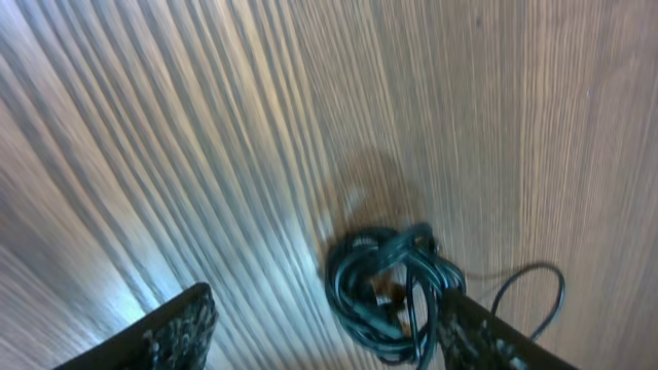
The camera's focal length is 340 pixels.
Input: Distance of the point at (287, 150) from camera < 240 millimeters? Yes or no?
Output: yes
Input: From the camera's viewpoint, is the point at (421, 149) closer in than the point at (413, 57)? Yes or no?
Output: no
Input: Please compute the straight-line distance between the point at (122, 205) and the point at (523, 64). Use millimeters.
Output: 217 millimeters
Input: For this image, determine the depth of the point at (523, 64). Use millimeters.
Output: 182 millimeters
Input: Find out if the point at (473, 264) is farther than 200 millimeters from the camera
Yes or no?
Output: yes
